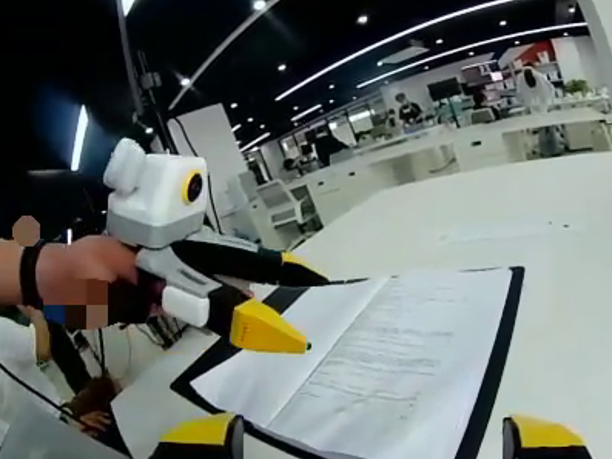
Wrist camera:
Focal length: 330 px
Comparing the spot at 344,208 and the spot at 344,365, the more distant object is the spot at 344,208.
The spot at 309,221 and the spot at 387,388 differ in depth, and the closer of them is the spot at 387,388.
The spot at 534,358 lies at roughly 0.2m from the camera.
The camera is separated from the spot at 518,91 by 3.4m.
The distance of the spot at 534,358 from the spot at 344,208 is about 2.8m.
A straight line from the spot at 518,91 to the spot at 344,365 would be 4.6m long.
